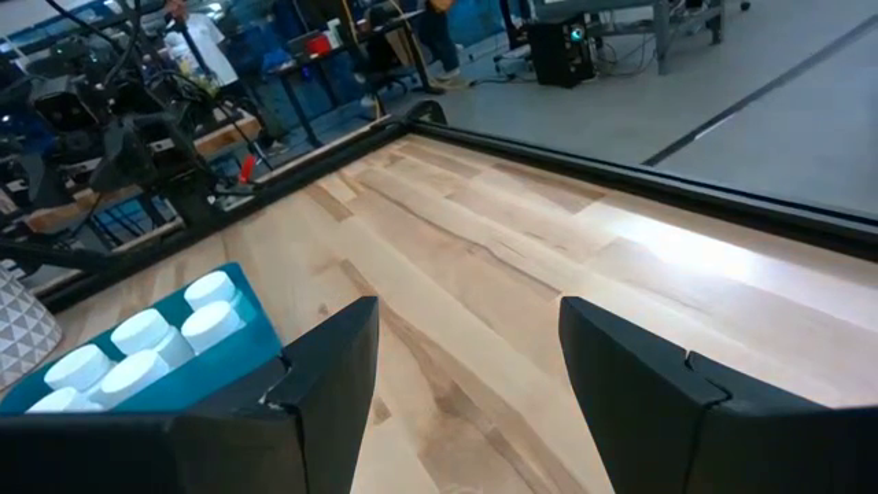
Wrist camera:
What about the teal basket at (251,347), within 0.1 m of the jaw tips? No.
